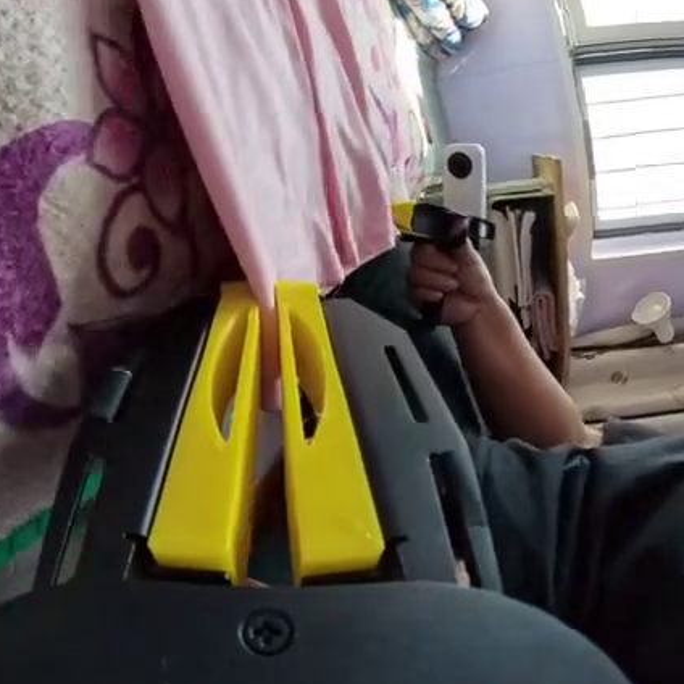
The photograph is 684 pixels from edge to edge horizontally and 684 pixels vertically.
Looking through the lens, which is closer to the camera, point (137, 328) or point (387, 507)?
point (387, 507)

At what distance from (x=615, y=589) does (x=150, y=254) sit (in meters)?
0.310

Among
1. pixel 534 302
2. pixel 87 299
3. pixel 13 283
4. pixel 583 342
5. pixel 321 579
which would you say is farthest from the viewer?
pixel 583 342

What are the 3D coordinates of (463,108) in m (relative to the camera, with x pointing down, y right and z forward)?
(-0.747, 0.419, 1.335)

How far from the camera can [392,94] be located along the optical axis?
2.117 ft

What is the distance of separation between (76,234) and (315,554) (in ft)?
0.330

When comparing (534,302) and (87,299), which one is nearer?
(87,299)

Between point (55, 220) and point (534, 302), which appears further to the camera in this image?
point (534, 302)

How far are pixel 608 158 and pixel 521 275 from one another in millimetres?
743

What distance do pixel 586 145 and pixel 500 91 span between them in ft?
1.131

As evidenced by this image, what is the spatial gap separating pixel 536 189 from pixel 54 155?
112.1 centimetres

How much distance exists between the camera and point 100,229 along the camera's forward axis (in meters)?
0.116

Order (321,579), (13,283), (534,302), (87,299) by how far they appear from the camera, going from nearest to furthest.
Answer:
(321,579) → (13,283) → (87,299) → (534,302)

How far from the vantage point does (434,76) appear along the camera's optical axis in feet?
4.173

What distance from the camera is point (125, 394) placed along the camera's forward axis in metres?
0.086

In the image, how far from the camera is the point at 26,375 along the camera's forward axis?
98 millimetres

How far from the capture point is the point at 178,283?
0.156 m

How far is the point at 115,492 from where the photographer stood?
69mm

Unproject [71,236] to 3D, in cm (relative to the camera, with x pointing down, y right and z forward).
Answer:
(-2.7, -7.3, 10.6)

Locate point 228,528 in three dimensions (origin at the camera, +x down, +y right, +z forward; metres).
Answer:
(0.030, -0.017, 0.068)

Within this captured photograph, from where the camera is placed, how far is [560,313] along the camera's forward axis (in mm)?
1111

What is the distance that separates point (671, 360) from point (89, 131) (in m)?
1.709

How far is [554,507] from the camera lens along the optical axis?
289mm
